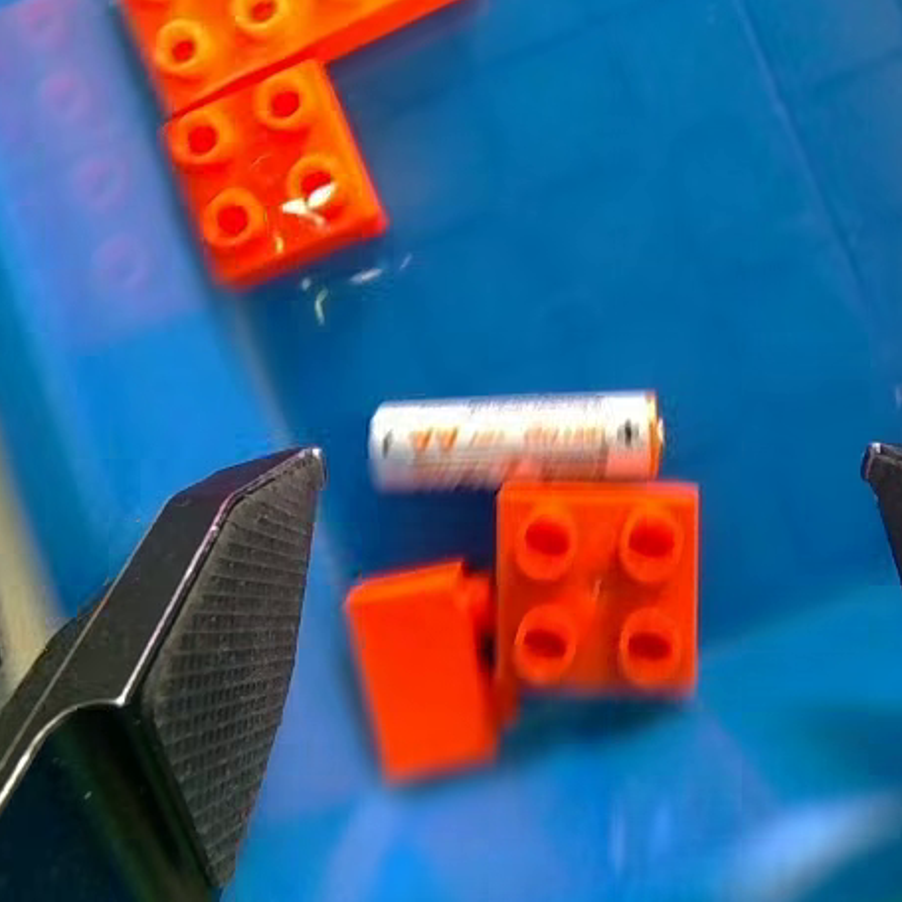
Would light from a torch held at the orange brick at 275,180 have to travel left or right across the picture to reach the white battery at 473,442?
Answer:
Right
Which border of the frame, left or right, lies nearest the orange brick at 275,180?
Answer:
Left
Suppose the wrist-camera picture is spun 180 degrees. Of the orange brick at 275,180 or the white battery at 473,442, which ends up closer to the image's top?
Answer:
The white battery
